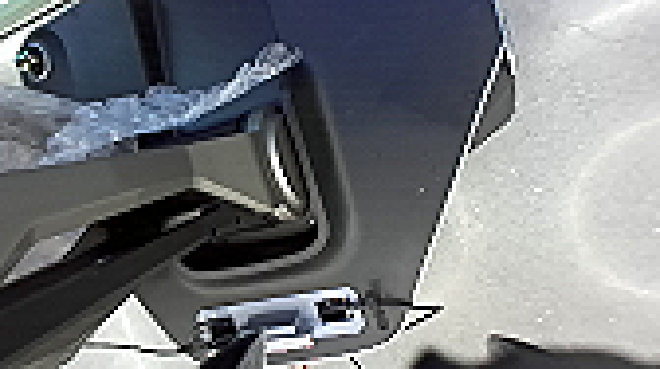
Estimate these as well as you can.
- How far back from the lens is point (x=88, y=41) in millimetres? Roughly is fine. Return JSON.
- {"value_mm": 509}
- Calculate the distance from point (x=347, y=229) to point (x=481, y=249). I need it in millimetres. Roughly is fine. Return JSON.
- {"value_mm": 394}
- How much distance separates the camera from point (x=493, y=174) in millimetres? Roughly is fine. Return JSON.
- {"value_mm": 640}
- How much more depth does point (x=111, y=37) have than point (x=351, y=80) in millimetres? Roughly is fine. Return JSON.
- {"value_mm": 116}
